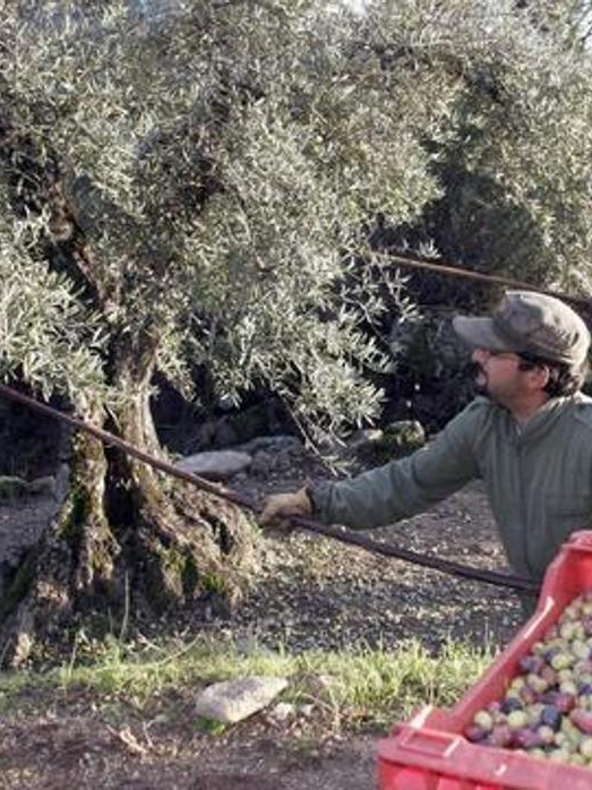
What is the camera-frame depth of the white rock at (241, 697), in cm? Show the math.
Edge pixels: (194, 710), (288, 686)
Actual span across the line of sight: about 30.9 cm
Apparent span = sqrt((288 - 194)^2 + (710 - 686)^2) = 97 px
Focal length: about 1330 px
Depth = focal length * actual span / apparent span = 1330 * 30.9 / 97 = 423.7 cm
